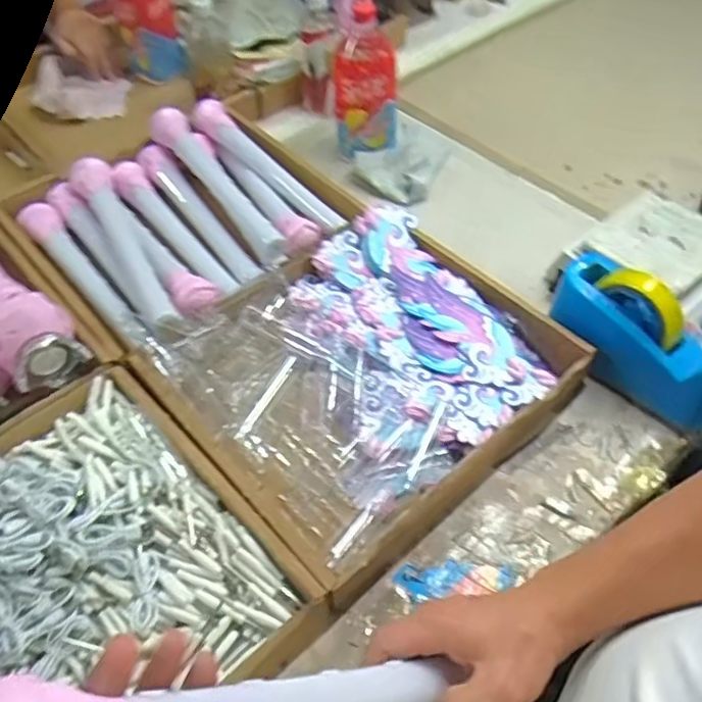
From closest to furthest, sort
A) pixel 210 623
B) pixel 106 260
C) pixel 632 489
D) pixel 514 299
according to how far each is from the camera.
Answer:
pixel 210 623 → pixel 632 489 → pixel 514 299 → pixel 106 260

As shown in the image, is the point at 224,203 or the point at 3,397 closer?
the point at 3,397

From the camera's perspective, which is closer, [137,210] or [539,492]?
[539,492]

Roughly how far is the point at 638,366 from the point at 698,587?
0.346 m

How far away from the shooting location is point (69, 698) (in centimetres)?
21.8

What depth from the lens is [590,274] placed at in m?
0.681

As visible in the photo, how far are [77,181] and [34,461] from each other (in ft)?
1.335

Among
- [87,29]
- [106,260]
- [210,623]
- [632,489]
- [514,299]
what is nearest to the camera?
[210,623]

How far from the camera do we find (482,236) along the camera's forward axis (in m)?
0.905

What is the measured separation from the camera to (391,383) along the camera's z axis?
67.4 cm

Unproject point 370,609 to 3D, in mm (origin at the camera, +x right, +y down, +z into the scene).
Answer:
(18, 233, 569)

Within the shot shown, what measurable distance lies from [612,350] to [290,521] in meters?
0.388

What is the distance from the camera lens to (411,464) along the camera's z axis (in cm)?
65.1

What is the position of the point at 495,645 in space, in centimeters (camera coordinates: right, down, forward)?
(8.0, 16.4, 35.1)

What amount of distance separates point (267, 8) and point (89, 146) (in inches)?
15.17

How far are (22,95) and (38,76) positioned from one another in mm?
42

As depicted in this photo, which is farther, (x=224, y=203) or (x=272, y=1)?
(x=272, y=1)

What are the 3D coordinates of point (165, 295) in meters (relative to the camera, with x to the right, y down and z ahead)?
(-0.216, -0.065, 0.735)

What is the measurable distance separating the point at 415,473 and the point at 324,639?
0.178 meters

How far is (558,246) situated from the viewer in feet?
2.828

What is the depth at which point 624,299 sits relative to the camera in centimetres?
65.5

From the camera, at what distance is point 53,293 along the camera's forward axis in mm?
741

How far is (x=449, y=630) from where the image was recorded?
0.356 metres
